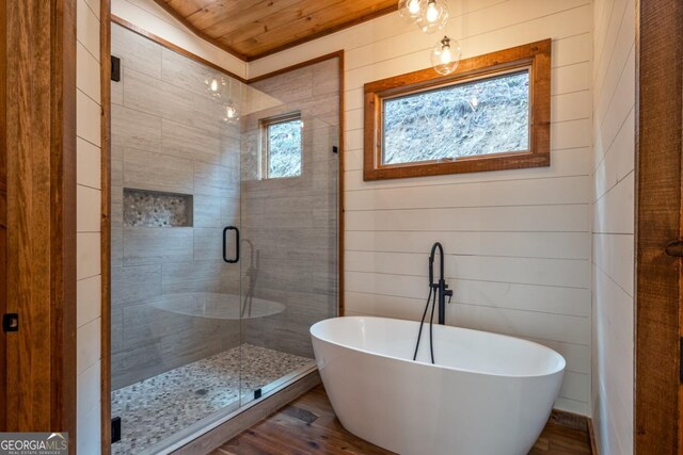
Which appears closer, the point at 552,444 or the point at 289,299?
the point at 552,444

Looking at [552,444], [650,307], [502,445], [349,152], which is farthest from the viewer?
[349,152]

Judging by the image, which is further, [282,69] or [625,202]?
[282,69]

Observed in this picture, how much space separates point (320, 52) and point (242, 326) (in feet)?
8.39

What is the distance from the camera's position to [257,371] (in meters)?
2.68

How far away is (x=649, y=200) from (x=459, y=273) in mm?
1649

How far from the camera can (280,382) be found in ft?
8.11

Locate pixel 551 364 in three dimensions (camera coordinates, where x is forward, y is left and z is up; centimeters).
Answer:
(171, -108, -71)

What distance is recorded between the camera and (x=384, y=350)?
238 centimetres

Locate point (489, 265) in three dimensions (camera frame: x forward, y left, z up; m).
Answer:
(2.27, -1.01, -0.26)

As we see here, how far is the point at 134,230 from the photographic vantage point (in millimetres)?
2521

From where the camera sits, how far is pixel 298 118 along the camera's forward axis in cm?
309

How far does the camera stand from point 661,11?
2.41 ft

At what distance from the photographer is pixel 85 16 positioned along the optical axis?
3.89 feet

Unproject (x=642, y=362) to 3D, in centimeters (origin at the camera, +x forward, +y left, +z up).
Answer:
(78, -71, -32)

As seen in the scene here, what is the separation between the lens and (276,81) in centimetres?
326

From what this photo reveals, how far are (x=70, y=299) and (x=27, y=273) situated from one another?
155 millimetres

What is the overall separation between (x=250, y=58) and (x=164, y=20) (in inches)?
34.6

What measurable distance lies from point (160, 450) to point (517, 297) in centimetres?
222

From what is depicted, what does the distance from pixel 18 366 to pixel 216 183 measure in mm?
2276

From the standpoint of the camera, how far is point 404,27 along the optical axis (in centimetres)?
258

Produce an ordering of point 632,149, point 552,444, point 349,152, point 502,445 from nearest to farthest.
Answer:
1. point 632,149
2. point 502,445
3. point 552,444
4. point 349,152

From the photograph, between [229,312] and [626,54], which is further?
[229,312]
